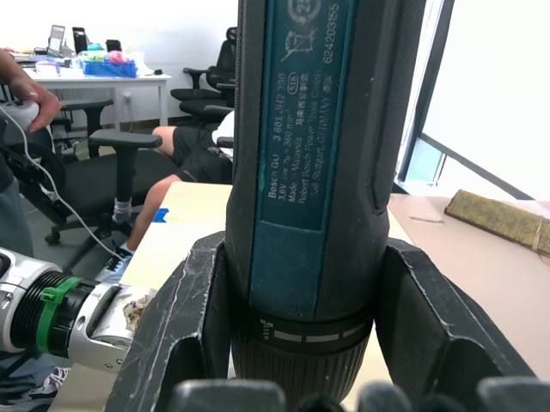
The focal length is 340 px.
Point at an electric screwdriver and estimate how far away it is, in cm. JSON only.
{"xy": [325, 66], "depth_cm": 5.7}
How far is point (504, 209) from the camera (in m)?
0.558
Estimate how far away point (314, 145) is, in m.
0.060
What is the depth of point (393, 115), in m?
0.062
